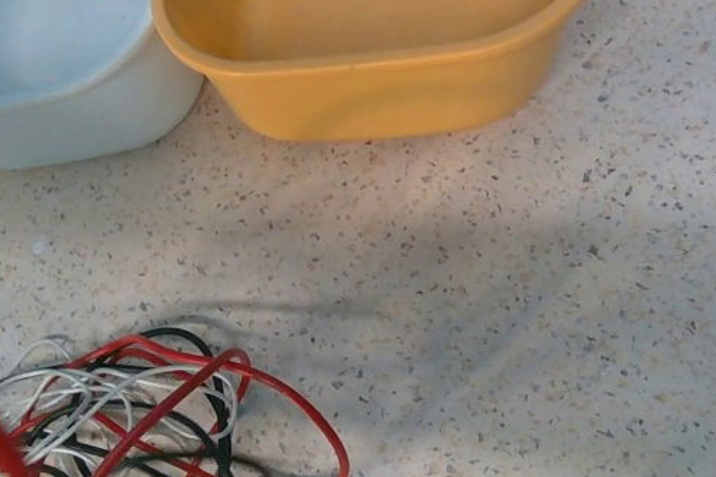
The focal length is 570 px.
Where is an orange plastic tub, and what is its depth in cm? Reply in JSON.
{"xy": [305, 44], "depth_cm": 27.1}
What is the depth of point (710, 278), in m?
0.201
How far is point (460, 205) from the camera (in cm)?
23.3
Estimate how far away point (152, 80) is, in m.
0.239
